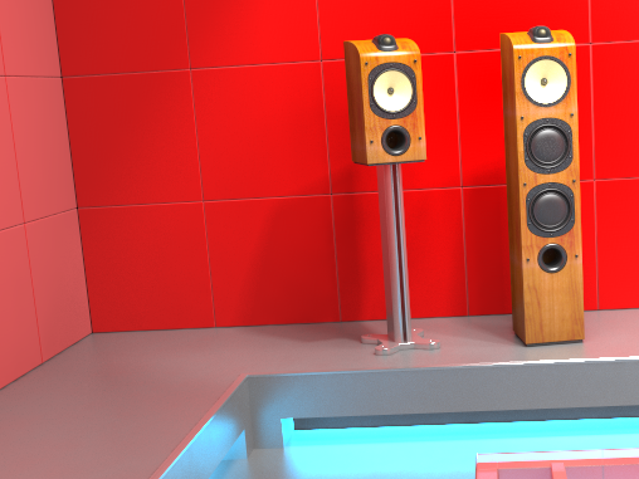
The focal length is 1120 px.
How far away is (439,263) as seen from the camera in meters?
4.28

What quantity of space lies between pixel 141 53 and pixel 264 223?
2.57 ft

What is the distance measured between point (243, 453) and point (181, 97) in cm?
147

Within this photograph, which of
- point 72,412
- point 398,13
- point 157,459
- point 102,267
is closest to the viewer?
point 157,459

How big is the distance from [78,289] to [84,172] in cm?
45

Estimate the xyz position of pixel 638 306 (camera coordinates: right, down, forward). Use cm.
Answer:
(122, 25, 418)

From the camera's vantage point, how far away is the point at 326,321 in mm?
4371

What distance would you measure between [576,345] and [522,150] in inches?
26.6

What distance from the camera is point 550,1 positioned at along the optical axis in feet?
13.4

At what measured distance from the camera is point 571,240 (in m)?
3.65

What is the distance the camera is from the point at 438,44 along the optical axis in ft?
13.7

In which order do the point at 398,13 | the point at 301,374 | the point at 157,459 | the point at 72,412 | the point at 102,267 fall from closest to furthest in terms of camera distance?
the point at 157,459
the point at 72,412
the point at 301,374
the point at 398,13
the point at 102,267

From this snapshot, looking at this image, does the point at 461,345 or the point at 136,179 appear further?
the point at 136,179

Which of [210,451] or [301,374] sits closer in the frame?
[210,451]

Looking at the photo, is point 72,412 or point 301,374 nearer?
point 72,412

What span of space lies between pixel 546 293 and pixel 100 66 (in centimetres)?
192

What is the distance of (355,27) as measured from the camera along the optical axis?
4.20m

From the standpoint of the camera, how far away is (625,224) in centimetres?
415

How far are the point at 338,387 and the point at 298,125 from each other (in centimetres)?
116

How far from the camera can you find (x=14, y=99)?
3968 millimetres

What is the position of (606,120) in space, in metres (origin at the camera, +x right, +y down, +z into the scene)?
(1.07, -0.44, 4.11)

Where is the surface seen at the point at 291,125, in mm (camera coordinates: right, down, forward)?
(-104, -431, 4289)

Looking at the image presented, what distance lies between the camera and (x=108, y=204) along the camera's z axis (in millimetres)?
4440
